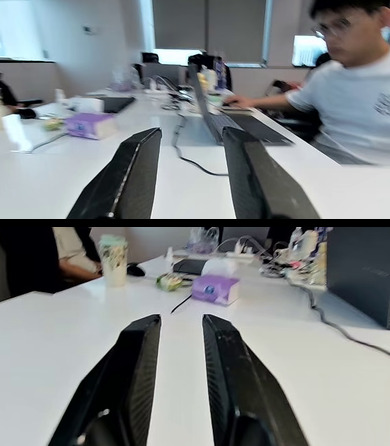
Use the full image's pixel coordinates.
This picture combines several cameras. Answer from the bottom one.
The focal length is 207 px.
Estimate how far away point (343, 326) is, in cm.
47.6
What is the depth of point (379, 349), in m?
0.39
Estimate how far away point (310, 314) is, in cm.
53.4
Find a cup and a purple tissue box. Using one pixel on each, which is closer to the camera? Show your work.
Cup: at (113, 260), depth ≈ 64.7 cm
Purple tissue box: at (216, 288), depth ≈ 57.4 cm
Compare the depths: 57.4 < 64.7
Answer: purple tissue box
